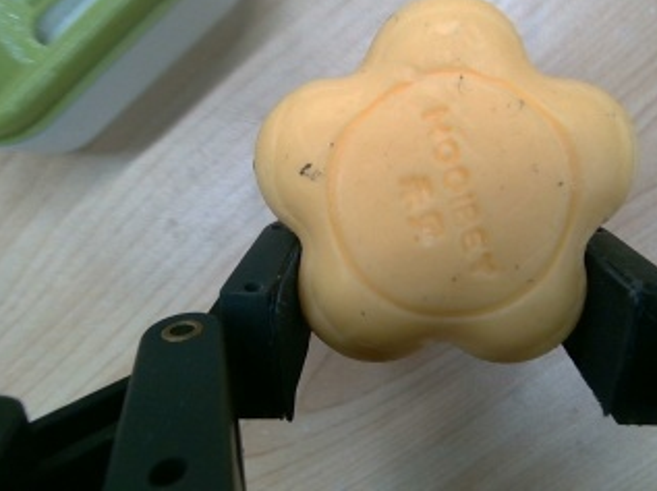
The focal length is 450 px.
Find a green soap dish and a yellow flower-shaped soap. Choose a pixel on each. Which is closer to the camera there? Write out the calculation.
Green soap dish: at (56, 54), depth ≈ 10.1 cm
Yellow flower-shaped soap: at (444, 164), depth ≈ 5.8 cm
Depths: 5.8 < 10.1
Answer: yellow flower-shaped soap
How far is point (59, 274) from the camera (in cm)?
14.3
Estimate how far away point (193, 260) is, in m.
0.140
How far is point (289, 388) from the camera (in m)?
0.075
